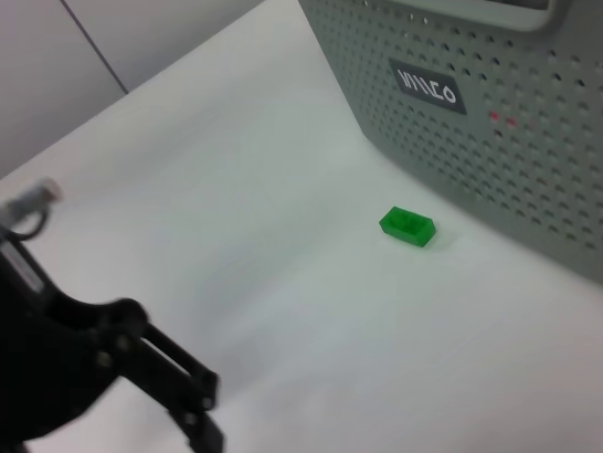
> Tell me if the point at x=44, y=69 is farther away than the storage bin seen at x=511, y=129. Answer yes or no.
Yes
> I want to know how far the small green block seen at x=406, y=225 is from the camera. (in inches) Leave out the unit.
15.6
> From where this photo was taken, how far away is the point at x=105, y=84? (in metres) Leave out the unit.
0.802
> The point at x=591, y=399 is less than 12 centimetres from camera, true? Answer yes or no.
No
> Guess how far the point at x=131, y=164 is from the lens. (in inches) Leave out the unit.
24.8
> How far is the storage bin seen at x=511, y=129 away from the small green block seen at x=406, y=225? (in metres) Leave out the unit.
0.119
